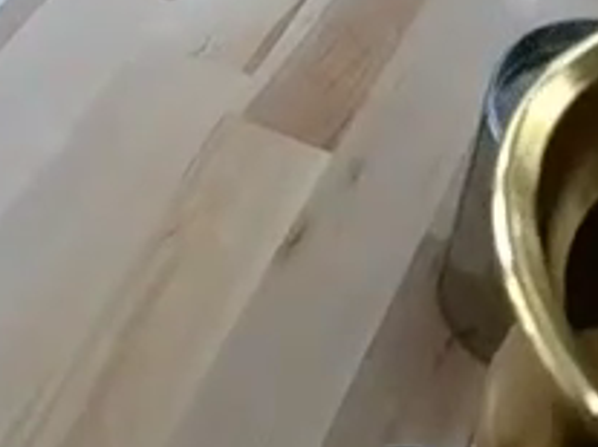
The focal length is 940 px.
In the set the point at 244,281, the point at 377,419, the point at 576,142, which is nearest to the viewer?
the point at 576,142

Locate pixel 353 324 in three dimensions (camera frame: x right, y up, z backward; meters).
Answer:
(0.019, -0.035, -0.321)

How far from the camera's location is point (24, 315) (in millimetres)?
321

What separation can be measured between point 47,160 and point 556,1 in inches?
9.13

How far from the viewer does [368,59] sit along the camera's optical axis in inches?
15.73

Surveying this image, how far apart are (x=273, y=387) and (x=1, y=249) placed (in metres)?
0.107

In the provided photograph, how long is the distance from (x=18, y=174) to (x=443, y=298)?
0.159m

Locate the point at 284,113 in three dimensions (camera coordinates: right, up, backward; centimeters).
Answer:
(-0.4, 4.2, -37.9)

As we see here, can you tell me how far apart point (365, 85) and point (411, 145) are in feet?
0.117

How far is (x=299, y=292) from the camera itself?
1.080 ft

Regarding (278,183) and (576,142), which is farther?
(278,183)

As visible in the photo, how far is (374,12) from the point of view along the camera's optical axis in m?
0.417

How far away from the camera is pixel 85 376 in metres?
0.307

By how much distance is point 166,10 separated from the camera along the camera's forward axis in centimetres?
41.1

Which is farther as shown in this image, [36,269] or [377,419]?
[36,269]

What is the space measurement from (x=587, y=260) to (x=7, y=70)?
32.9cm

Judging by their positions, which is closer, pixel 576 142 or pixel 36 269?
pixel 576 142

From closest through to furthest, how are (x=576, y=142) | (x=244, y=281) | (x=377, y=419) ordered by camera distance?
(x=576, y=142), (x=377, y=419), (x=244, y=281)

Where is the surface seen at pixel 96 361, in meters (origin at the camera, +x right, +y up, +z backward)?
(-0.065, -0.046, -0.310)

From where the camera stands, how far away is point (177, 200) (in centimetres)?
35.1

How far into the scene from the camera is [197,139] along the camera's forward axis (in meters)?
0.369

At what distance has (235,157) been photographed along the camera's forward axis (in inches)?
14.36

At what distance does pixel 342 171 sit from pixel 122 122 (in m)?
0.085
